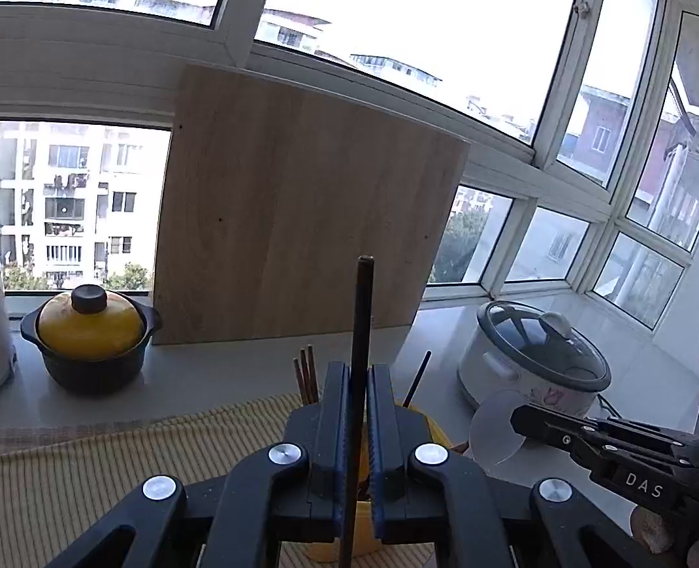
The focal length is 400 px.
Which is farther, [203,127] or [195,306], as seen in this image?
[195,306]

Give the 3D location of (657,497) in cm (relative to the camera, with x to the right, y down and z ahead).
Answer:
(13.7, 9.7, 12.1)

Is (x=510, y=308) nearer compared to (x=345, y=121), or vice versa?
(x=345, y=121)

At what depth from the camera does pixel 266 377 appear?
23.40 inches

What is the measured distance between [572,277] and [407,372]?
1.29m

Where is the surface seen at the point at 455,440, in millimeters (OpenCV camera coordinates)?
(163, 244, 577)

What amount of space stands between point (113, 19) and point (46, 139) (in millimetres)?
199

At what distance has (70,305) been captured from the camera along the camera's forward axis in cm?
41.9

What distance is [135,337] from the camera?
0.46 meters

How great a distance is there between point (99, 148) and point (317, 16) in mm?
408

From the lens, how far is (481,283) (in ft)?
3.94

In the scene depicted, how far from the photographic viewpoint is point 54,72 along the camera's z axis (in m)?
0.35

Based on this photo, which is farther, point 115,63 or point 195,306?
point 195,306

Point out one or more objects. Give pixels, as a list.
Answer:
- dark chopstick (357, 384)

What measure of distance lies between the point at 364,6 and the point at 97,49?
0.46m

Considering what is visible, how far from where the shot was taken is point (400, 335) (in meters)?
0.84

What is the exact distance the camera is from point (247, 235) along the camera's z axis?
581 millimetres

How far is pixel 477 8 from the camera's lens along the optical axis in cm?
71.4
